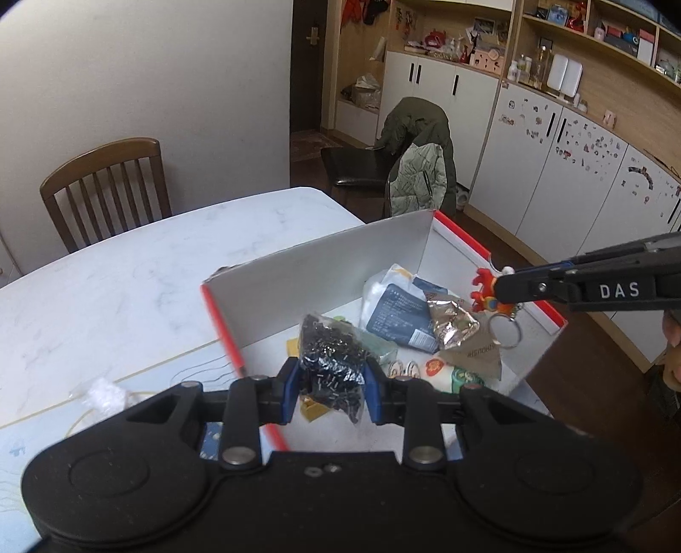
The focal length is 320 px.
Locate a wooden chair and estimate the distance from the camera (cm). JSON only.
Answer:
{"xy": [106, 159], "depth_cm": 75.1}

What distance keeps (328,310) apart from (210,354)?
0.146 m

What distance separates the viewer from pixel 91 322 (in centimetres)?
33.5

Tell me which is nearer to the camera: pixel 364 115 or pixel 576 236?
pixel 576 236

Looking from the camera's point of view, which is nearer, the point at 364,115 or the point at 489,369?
the point at 489,369

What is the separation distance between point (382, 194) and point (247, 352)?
1.171m

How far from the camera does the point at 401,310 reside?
336mm

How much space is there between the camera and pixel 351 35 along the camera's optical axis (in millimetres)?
2166

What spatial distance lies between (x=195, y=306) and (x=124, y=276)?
14.6cm

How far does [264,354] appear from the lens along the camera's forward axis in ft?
1.088

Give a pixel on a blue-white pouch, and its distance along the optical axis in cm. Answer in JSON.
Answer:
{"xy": [398, 309], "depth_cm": 33.6}

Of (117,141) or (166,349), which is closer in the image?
(166,349)

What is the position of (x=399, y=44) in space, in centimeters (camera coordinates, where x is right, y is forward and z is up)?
(50.2, 187.5, 189.6)

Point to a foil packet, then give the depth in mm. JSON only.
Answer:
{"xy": [451, 321], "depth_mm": 304}

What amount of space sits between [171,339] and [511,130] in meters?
1.893

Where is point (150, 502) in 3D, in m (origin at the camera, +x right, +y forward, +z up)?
(-0.033, 0.040, -0.038)

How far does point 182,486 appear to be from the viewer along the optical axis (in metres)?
0.046

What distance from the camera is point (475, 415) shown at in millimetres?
74

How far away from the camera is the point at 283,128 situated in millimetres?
1182

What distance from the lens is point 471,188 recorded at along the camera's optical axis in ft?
6.104

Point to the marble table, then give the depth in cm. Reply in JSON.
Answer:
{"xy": [107, 289], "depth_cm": 37.7}
